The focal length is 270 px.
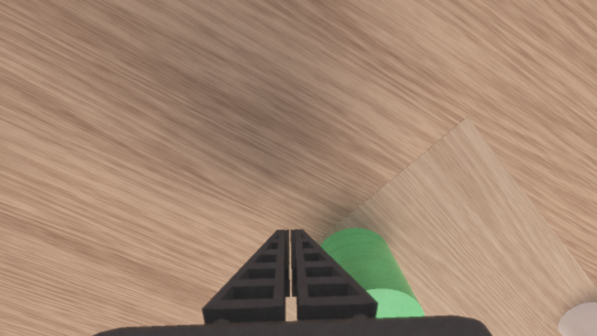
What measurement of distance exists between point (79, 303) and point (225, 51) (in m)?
0.185

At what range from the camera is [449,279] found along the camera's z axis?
0.577 ft

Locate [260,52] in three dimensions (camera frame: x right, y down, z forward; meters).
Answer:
(-0.018, -0.054, 0.126)

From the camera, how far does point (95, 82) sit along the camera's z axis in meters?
0.129

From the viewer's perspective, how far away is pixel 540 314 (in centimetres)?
18.9

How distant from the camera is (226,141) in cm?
14.0

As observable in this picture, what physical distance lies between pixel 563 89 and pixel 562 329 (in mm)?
170

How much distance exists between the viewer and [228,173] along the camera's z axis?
0.480 ft

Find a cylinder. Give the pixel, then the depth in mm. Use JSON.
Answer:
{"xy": [374, 271], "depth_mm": 126}

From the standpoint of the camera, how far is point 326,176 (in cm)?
14.9

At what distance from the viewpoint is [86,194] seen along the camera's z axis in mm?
149

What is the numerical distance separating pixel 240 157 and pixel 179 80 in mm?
47

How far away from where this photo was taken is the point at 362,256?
0.448ft

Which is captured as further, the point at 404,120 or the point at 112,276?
the point at 112,276

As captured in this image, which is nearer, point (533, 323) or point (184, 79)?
point (184, 79)

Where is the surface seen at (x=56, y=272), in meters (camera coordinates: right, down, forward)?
(-0.149, 0.064, 0.166)

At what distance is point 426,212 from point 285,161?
0.088 m

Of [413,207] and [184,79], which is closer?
[184,79]
